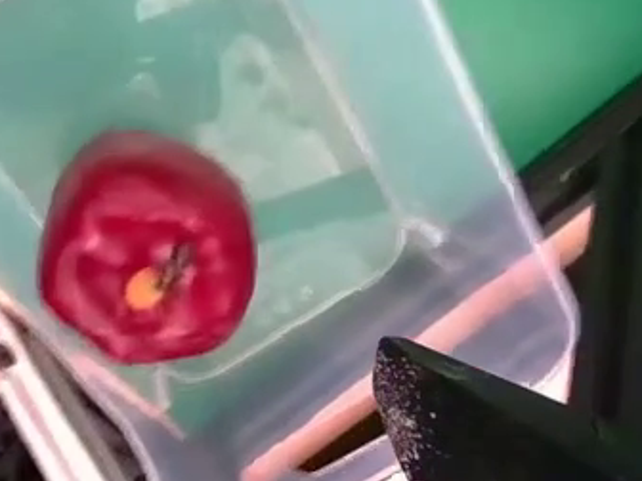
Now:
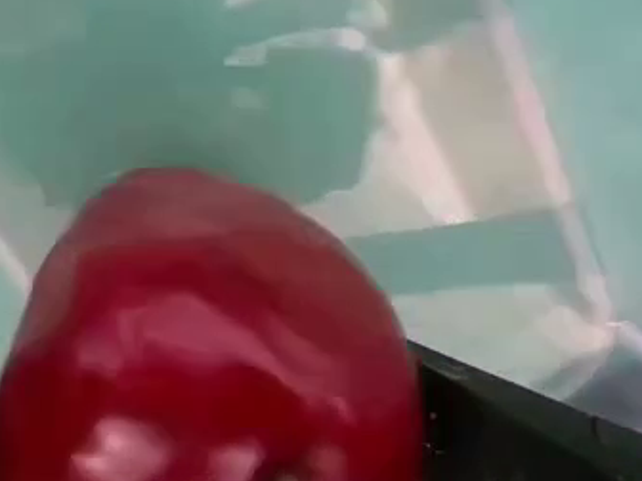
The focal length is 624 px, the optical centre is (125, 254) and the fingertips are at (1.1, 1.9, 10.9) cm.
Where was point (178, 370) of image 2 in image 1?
[130, 209]
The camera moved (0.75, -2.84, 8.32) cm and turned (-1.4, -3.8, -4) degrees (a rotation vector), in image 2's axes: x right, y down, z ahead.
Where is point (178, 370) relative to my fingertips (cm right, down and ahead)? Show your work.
Same point in image 1: (130, 209)
Lens distortion: small
Without the rotation = (130, 209) rotated by (1.4, 3.8, 4) degrees = (175, 195)
Shift in y = 195 - 370 = -175 px
Pixels from centre = 195 - 254 = -59 px
Depth = (focal length × move down - pixels from centre × move ahead) / shift = (624 × (-2.84) - (-59) × 8.32) / (-175) = (-1772.16 - (-490.88)) / (-175) = -1281.28 / (-175) = 7.3 cm
Right of the camera = (x - centre x) × depth / focal length = (178 - 125) × 7.3 / 624 = 0.6 cm
Down from the camera = (y - centre y) × depth / focal length = (370 - 254) × 7.3 / 624 = 1.4 cm
Offset = (right, down, depth) - fingertips = (0.6, 1.4, 7.3) - (1.1, 1.9, 10.9) = (-0.5, -0.5, -3.6) cm
Is that point where the fingertips would close? maybe
